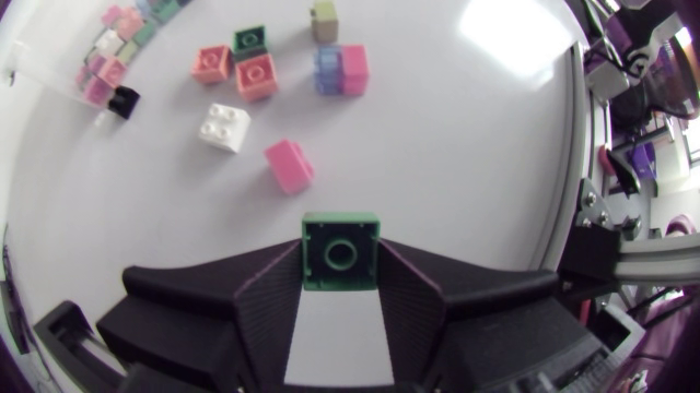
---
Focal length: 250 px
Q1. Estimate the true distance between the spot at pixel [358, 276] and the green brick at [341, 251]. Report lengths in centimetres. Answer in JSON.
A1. {"estimate_cm": 1.3}

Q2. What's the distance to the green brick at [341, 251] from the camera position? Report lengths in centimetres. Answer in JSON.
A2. {"estimate_cm": 9.7}

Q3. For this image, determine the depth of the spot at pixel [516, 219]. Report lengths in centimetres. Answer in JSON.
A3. {"estimate_cm": 18.9}

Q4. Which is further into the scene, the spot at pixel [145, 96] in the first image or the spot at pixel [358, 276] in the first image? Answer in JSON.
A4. {"estimate": "spot at pixel [145, 96] in the first image"}

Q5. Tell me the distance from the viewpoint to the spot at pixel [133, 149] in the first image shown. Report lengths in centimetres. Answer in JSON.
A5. {"estimate_cm": 18.8}

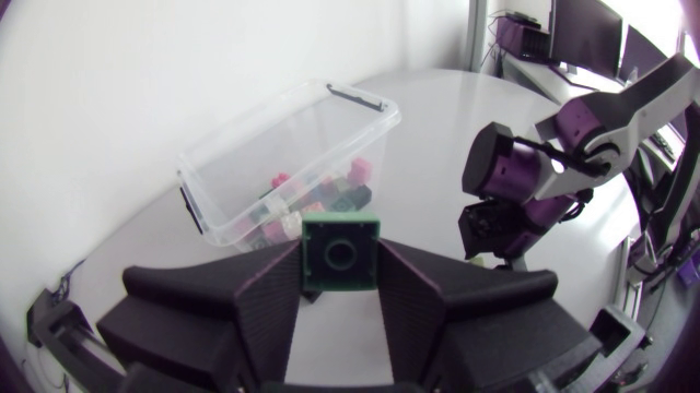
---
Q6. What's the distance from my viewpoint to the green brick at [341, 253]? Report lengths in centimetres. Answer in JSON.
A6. {"estimate_cm": 9.8}

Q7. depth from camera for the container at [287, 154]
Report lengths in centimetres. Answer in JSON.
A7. {"estimate_cm": 43.6}

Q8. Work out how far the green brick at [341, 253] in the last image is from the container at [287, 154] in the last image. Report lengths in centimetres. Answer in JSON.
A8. {"estimate_cm": 35.8}

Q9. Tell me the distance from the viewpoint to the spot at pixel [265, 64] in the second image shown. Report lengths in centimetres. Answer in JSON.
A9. {"estimate_cm": 55.3}

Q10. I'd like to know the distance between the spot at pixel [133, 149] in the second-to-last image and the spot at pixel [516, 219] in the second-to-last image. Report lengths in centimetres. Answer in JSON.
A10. {"estimate_cm": 38.6}

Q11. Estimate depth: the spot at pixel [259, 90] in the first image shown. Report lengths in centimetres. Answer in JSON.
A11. {"estimate_cm": 18.5}

